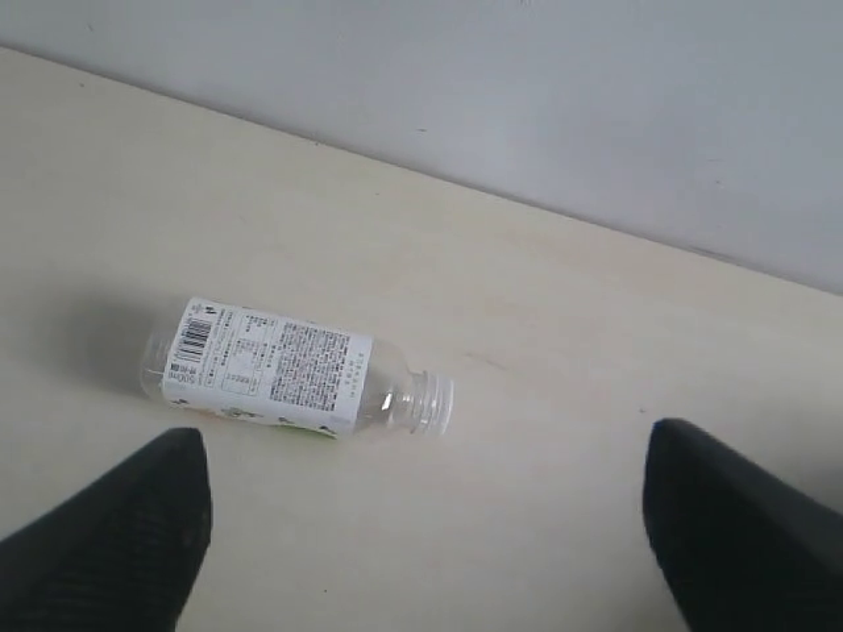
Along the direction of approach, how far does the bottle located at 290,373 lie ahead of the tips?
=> 232 mm.
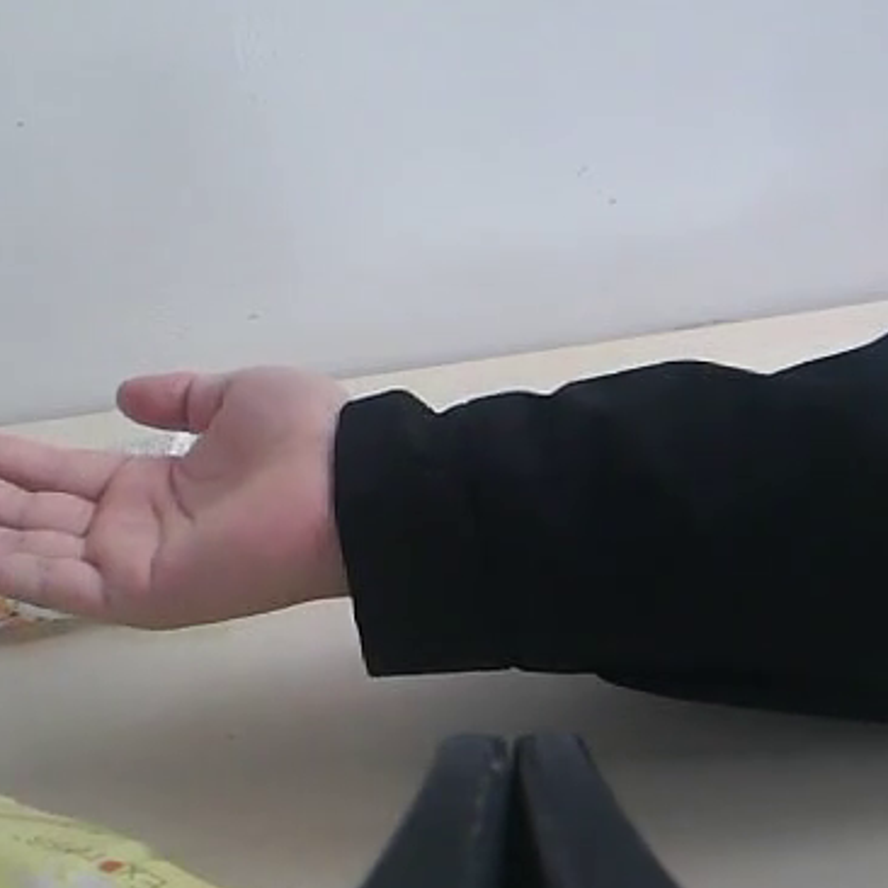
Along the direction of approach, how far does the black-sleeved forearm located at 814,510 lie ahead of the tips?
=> 186 mm.
